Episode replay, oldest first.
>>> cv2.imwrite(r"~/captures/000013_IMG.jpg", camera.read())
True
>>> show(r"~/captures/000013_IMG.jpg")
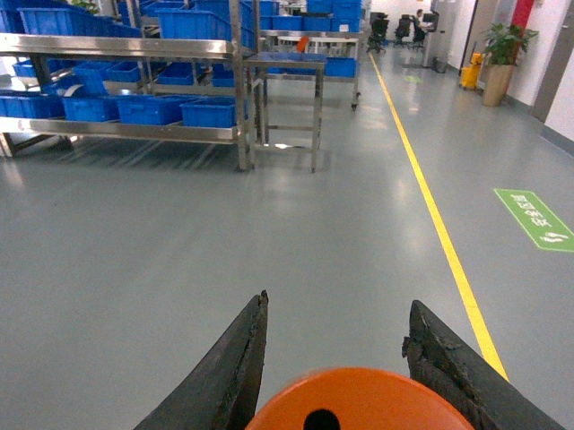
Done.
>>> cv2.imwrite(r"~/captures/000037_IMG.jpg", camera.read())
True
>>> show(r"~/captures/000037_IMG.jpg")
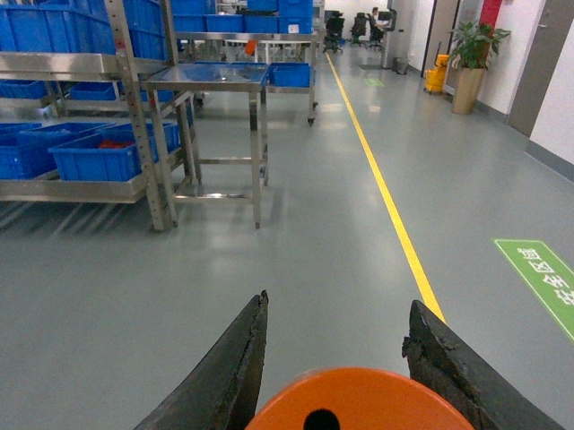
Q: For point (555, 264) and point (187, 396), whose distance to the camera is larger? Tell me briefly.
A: It would be point (555, 264).
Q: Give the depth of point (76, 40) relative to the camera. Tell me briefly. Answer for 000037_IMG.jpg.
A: About 1.39 m.
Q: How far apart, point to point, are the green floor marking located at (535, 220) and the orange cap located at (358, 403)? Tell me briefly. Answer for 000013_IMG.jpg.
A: Roughly 2.58 m in a straight line.
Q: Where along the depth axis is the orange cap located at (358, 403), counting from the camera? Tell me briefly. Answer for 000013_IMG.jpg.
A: Estimated at 0.07 m.
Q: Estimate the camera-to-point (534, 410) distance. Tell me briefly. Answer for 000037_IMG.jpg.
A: It's roughly 0.06 m from the lens.
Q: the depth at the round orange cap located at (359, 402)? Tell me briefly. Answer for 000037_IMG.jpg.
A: About 0.07 m from the camera.
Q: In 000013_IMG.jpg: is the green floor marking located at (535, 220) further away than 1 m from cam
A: yes
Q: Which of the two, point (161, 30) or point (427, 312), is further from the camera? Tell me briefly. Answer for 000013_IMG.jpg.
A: I'd go with point (161, 30).
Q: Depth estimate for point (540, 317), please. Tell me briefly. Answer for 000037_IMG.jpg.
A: I'd say 1.48 m.
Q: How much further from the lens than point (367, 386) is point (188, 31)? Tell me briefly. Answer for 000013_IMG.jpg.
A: 2.11 m farther.
